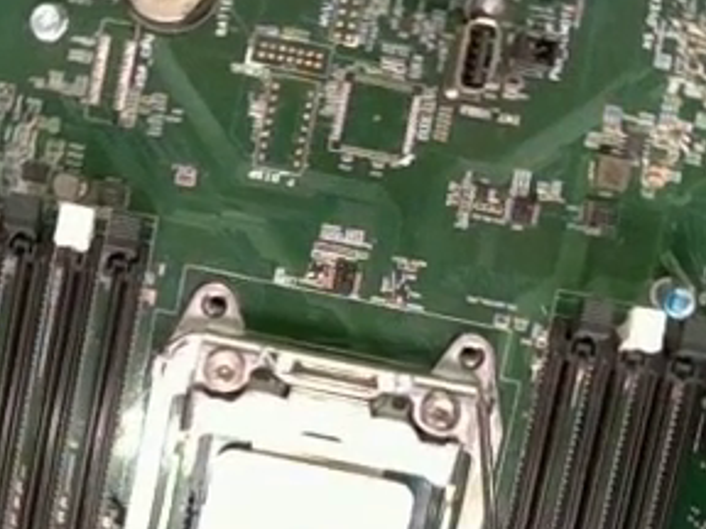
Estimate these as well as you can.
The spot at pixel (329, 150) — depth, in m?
0.205
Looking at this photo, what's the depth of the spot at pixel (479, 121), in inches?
8.1
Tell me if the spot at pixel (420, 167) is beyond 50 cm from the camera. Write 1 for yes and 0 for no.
0
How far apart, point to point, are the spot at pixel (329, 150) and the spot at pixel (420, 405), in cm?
5.7
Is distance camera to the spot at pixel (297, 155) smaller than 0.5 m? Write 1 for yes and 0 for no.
1
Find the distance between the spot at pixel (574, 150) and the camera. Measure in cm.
20.8
